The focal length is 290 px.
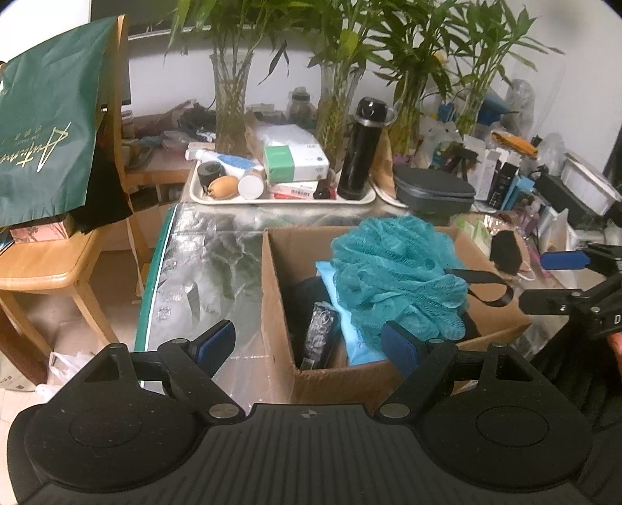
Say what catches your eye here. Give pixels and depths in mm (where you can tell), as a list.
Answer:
- wooden chair (35,267)
- light-blue pack (342,310)
- black flask (359,152): 584 mm
- open cardboard box (280,272)
- grey case (435,190): 603 mm
- teal mesh bath pouf (396,280)

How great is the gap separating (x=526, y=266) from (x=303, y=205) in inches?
21.81

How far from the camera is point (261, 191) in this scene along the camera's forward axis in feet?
1.900

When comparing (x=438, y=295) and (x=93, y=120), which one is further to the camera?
(x=93, y=120)

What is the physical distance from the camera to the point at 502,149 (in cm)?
77.0

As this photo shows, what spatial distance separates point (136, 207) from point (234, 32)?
0.708m

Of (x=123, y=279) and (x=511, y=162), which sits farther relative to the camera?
(x=123, y=279)

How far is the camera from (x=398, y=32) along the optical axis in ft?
1.883

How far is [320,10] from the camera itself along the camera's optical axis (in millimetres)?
461

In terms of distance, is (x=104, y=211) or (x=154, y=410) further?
(x=104, y=211)

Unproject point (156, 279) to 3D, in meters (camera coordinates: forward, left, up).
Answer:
(0.426, 0.249, -0.034)

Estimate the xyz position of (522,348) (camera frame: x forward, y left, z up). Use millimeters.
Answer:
(412, -402, -170)

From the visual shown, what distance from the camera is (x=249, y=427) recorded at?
2.07 inches

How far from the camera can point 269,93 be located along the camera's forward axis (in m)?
1.048

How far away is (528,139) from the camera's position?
3.633 ft

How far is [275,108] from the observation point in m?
1.081

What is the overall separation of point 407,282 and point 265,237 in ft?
0.512

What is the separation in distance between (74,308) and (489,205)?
145.2 centimetres
